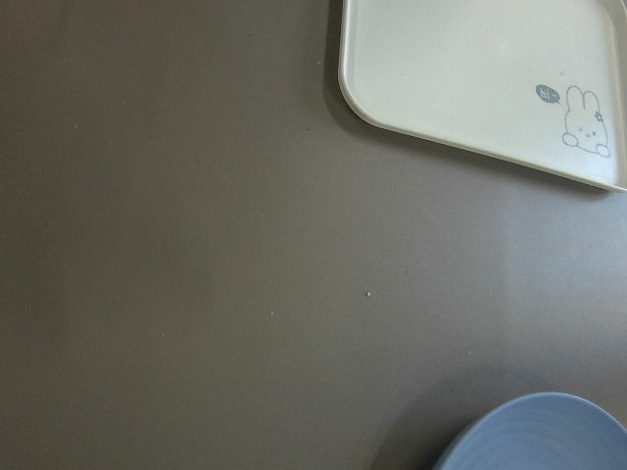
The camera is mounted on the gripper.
Query: Pixel 254,421 vs pixel 581,252: is the first one nearer the camera? Answer yes or no.
Result: Yes
Query: At what distance from the camera does pixel 296,237 appear? Answer in a sentence.
Result: I'd estimate 285mm.
Query: Need depth of pixel 259,270 from the camera. Tell me briefly.
Result: Somewhere near 272mm.
Query: I want the one farther from the camera, pixel 600,270 or pixel 245,169. Answer in a sentence.
Result: Pixel 600,270 sits farther back.
Query: What distance separates pixel 414,126 from the camera? Answer in a sentence.
Result: The depth is 334mm.
